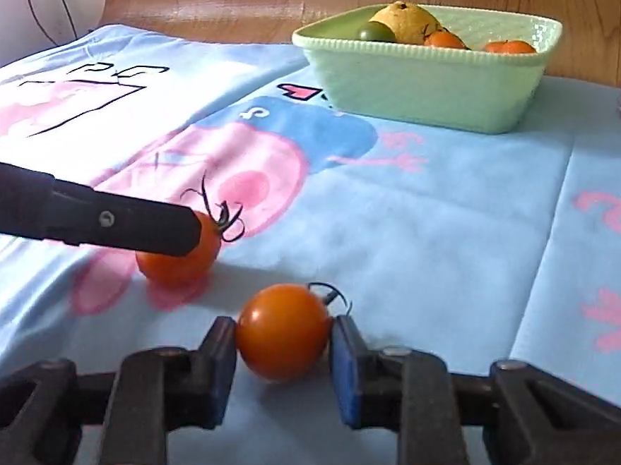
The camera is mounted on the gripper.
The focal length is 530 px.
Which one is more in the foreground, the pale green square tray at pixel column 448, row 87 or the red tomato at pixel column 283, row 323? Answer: The red tomato.
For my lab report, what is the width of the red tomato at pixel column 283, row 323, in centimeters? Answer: 2.4 centimeters.
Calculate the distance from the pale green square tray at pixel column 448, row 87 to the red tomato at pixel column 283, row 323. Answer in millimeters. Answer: 213 millimeters.
